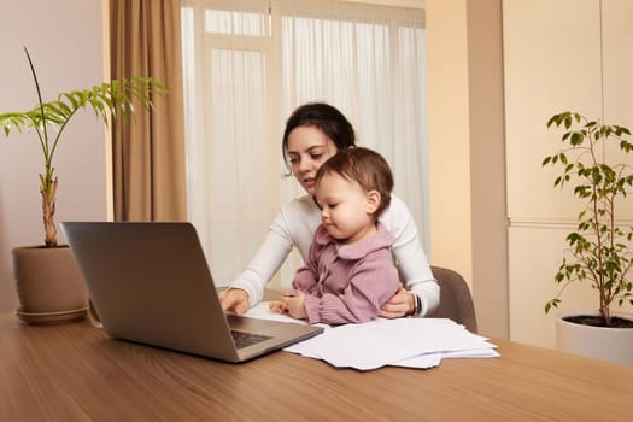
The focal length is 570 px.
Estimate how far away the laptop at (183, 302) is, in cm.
81.6
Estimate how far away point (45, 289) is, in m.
1.15
